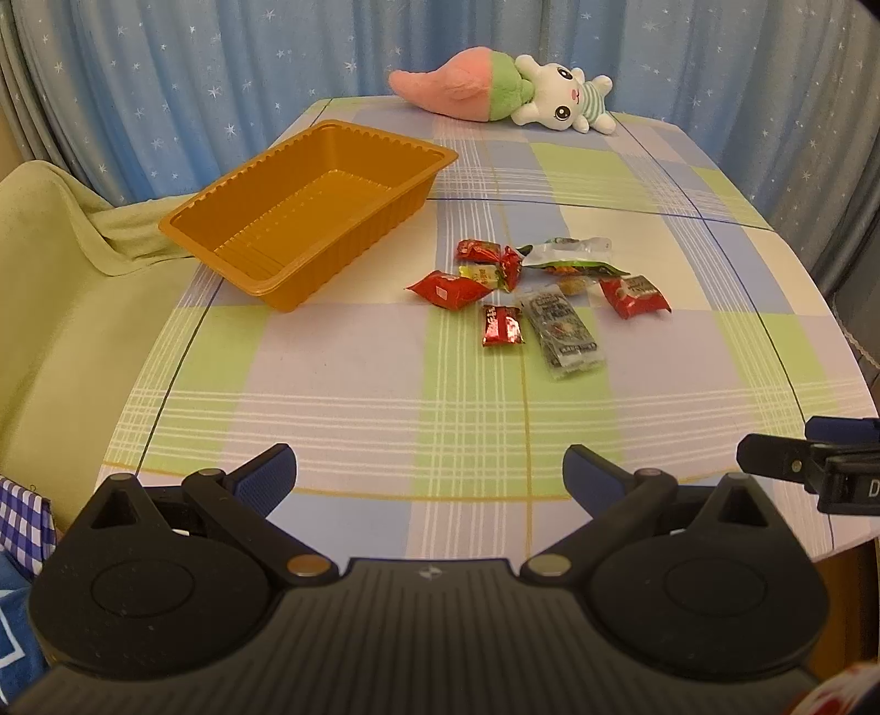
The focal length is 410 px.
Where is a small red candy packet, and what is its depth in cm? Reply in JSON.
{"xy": [441, 289], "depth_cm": 34.3}
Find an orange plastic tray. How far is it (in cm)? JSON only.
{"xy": [297, 212], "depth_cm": 46.0}
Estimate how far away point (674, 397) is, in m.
0.297
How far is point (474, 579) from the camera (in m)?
0.057
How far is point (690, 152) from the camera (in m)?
0.602
